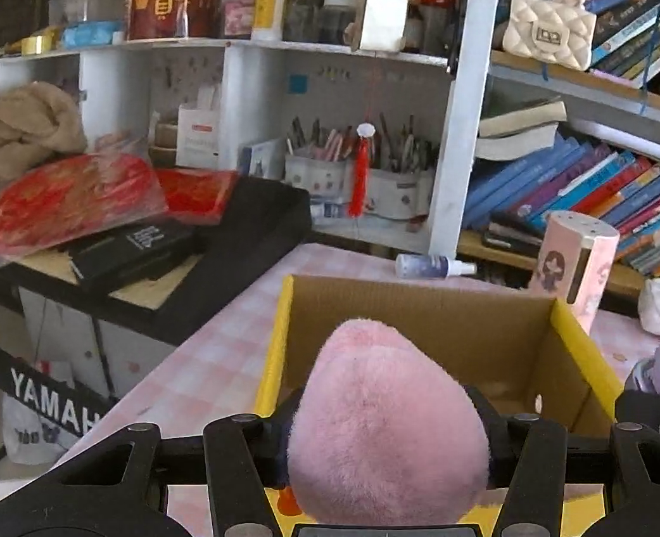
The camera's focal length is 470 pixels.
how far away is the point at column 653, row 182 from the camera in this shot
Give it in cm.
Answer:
59.9 centimetres
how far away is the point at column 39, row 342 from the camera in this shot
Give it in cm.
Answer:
119.9 centimetres
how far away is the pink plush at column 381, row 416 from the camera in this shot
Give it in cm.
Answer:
8.6 centimetres
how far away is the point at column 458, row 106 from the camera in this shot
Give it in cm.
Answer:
59.1 centimetres
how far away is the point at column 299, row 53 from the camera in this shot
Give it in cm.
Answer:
93.6 centimetres
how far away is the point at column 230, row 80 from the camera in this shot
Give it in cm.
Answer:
76.8 centimetres
